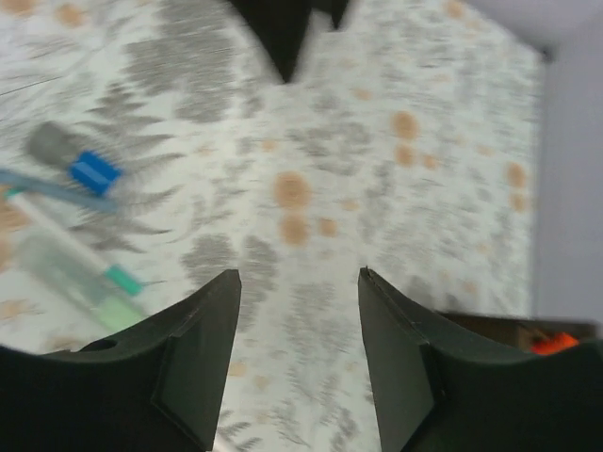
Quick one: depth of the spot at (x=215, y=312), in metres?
Looks like 0.110 m.
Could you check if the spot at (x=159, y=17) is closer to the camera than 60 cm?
yes
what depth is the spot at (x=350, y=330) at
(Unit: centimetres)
It's 38.2 cm away.
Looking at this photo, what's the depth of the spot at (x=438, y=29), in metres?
Maybe 0.514 m.
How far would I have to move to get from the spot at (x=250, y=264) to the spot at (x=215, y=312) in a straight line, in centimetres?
My estimate is 24.3 cm.
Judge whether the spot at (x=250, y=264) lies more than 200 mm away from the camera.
yes
